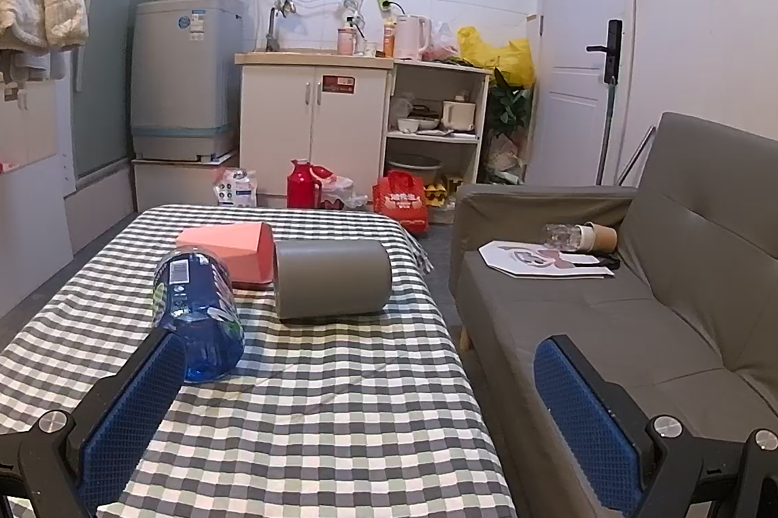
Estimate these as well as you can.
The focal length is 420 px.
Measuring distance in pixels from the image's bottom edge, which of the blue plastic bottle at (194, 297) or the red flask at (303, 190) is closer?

the blue plastic bottle

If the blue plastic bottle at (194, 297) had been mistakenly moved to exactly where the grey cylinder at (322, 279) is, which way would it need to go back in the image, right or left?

left

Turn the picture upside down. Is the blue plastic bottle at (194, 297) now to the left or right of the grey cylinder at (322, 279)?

right

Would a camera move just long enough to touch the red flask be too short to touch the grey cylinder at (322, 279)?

no

